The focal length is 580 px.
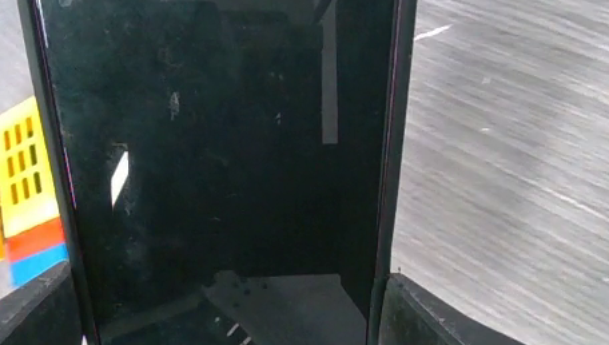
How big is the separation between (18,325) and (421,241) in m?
0.241

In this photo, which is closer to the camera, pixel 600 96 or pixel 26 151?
pixel 600 96

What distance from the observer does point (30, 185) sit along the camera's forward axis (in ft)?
1.351

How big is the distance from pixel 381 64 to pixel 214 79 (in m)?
0.032

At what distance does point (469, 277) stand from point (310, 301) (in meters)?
0.182

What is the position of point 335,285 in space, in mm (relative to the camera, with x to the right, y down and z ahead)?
(7, 26, 132)

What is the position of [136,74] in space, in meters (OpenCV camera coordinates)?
(-0.032, -0.019, 0.110)

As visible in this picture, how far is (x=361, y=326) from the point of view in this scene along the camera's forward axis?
0.137 meters

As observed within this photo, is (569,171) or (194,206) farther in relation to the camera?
(569,171)

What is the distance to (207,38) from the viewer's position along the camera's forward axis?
109 mm

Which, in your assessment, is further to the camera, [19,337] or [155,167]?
[155,167]

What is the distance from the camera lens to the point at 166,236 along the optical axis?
0.123 metres

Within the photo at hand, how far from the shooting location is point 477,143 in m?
0.302

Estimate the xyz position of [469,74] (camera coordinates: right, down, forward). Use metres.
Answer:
(0.083, -0.049, 0.308)

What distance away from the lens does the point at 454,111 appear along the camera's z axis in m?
0.309

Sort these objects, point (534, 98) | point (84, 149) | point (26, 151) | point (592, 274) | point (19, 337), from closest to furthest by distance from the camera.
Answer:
1. point (19, 337)
2. point (84, 149)
3. point (592, 274)
4. point (534, 98)
5. point (26, 151)

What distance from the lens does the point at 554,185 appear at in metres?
0.283

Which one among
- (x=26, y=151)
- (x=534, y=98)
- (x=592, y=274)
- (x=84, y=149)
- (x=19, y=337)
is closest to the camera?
(x=19, y=337)

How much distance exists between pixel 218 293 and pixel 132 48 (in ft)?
0.186

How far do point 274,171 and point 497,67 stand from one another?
0.215 metres

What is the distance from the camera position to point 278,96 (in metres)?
0.114

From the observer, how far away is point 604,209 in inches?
10.73

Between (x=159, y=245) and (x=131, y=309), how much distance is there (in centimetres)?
1.9
